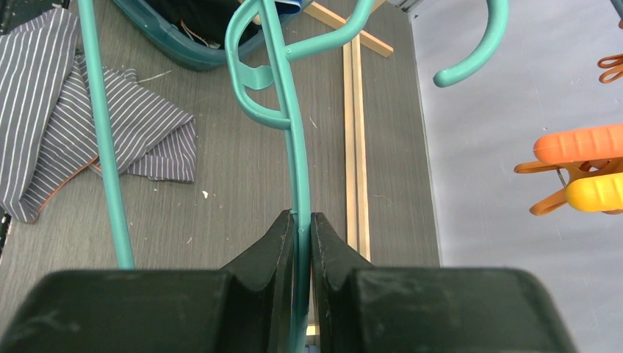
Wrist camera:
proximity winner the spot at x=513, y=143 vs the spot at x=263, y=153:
The spot at x=263, y=153
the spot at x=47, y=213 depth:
334 millimeters
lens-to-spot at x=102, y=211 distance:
362 millimeters
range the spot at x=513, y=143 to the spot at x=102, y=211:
707 millimeters
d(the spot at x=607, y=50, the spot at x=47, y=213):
850 millimeters
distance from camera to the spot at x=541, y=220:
568 millimeters
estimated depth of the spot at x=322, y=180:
556 millimeters
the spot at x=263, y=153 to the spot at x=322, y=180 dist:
117 millimeters
